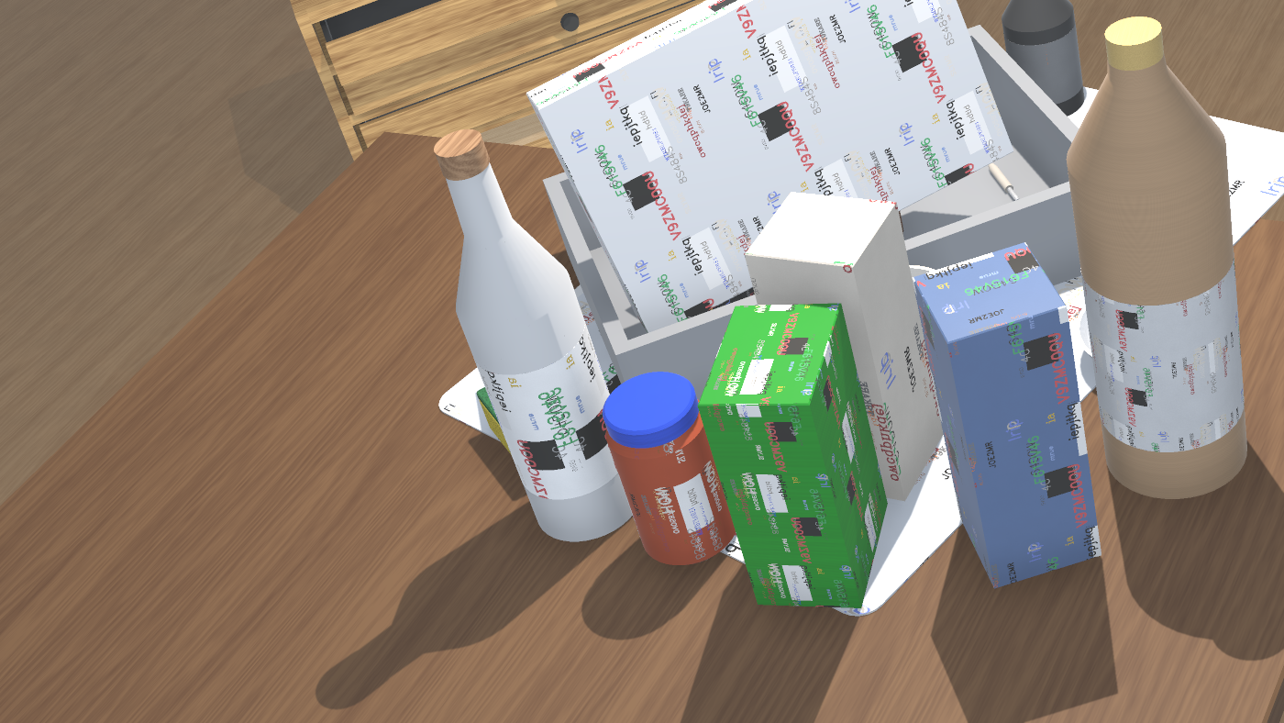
> Work out how far the plug seen at (1002, 181) is from the camera's viewpoint. Answer in mm. Roughly is fine. Digits only.
1460
> Work out how far the spot at pixel (1154, 438) is from the camera's viewpoint. Answer in mm. Roughly is fine. Digits only.
1140
> Work out how far the jar seen at (668, 468) is from the camera's viewpoint. Answer in mm. Roughly is fine. Digits only.
1168
> Work out how far the box seen at (1010, 412) is from the camera's viewpoint. Answer in mm. Roughly is fine. Digits only.
1063
> Work out how far the spot at pixel (50, 238) is from the camera's viewpoint. Answer in mm. Roughly is fine. Digits only.
3272
